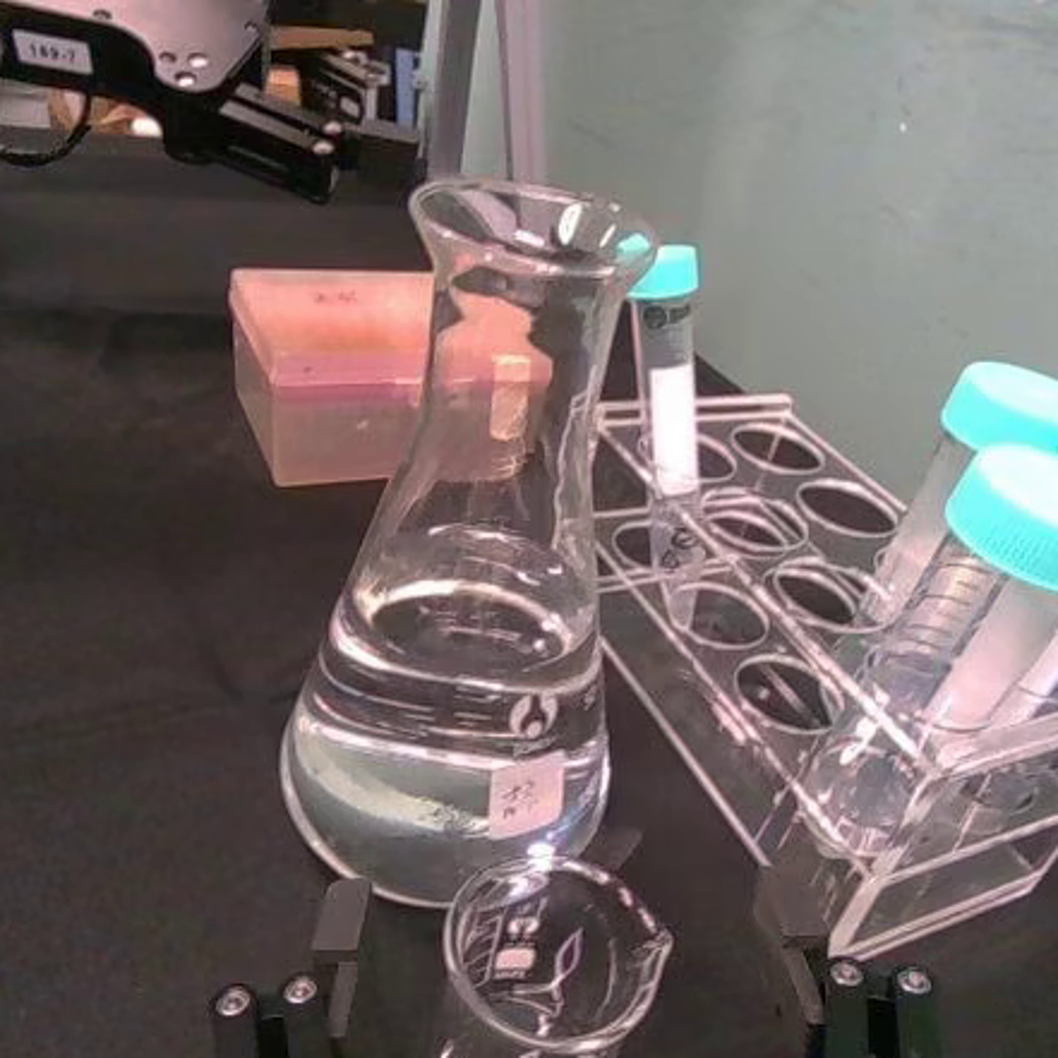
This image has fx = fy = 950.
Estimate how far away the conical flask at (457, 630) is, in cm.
20.7
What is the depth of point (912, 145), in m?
0.804
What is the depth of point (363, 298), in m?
0.379
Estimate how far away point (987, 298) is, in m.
0.769
